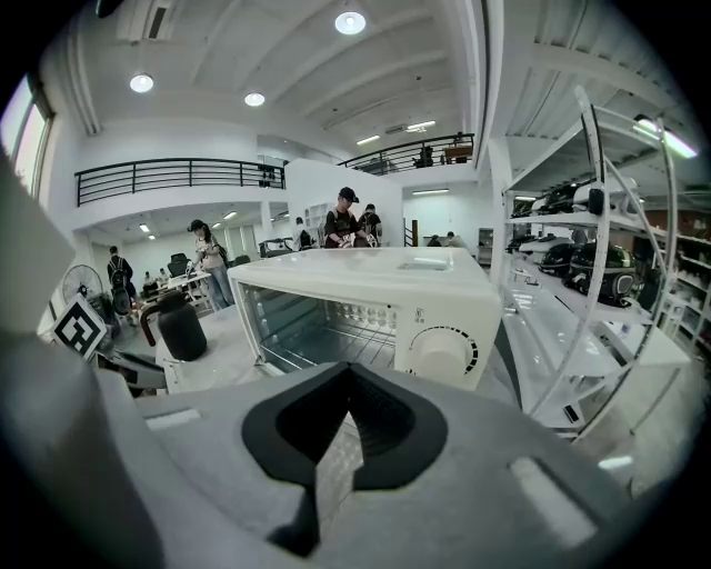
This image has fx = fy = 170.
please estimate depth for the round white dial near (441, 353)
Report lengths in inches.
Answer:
4.1
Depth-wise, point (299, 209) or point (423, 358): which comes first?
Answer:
point (423, 358)
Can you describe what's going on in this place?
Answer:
This is a bright, white-walled workshop with a high ceiling and a railed upper level. A white toaster oven sits right in front of the gripper, with metal shelves of equipment to the right. Several people are standing or working in the background, some of them wearing caps.
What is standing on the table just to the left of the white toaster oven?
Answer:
A dark jug with a handle.
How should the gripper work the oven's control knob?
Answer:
Grip the knob gently around its sides and turn it slowly, without pushing the oven backwards.
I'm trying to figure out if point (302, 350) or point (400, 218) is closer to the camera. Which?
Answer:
point (302, 350)
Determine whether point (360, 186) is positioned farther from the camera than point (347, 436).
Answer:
yep
